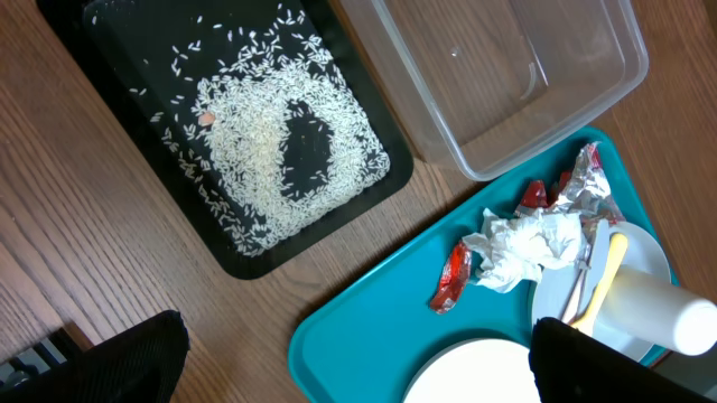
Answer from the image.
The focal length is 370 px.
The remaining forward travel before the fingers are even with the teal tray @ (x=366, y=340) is 20 cm.
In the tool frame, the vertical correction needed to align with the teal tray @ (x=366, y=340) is 22 cm down.
